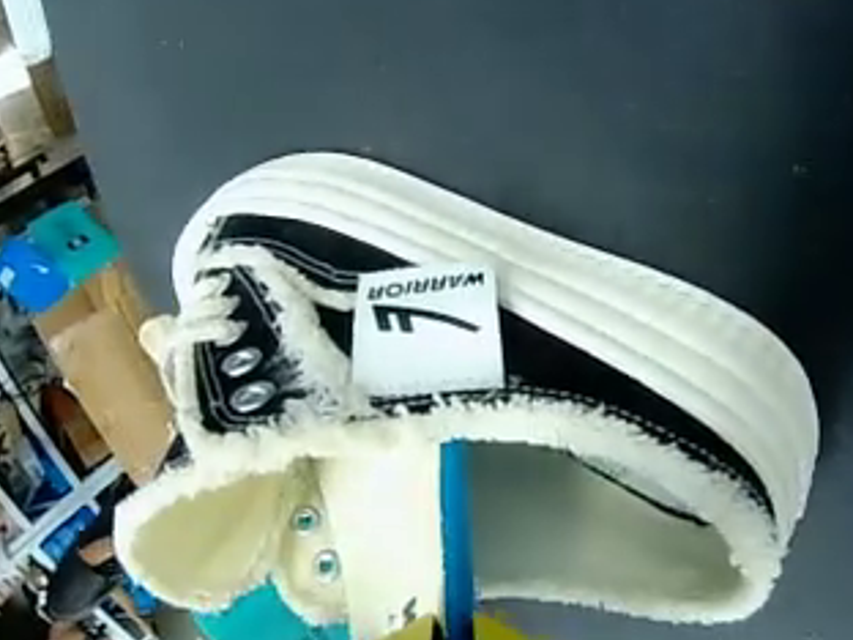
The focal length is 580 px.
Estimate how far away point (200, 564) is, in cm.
15.7
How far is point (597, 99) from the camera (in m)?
0.120
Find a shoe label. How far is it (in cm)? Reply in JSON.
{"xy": [427, 321], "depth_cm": 13.3}
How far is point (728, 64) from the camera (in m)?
0.093
